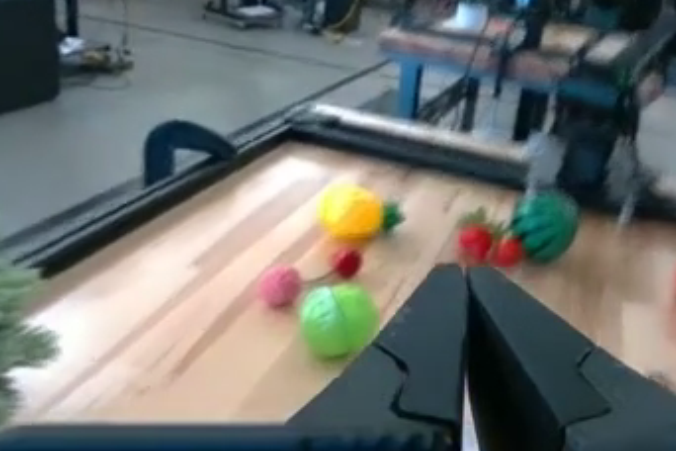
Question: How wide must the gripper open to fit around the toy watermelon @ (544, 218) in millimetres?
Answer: 58 millimeters

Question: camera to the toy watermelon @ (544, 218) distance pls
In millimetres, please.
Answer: 566 millimeters

